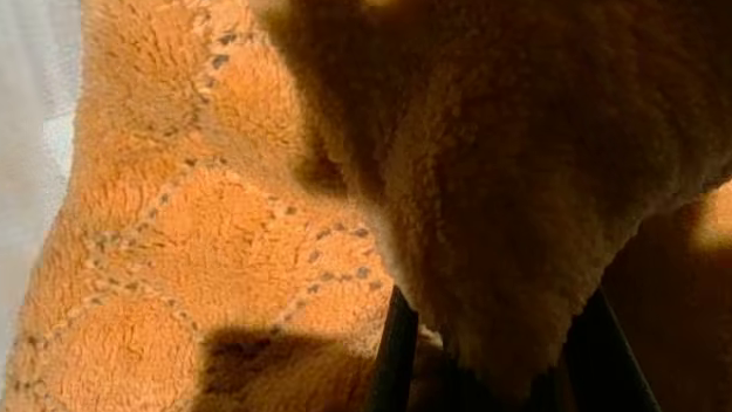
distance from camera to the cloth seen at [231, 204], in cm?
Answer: 15.7cm
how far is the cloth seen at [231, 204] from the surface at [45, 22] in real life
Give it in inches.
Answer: 2.3in
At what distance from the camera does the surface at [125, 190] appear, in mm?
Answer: 159mm
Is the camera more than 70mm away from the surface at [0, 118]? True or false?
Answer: True
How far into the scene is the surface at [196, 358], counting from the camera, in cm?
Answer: 15.3cm
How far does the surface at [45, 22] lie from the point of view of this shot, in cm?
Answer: 17.0cm
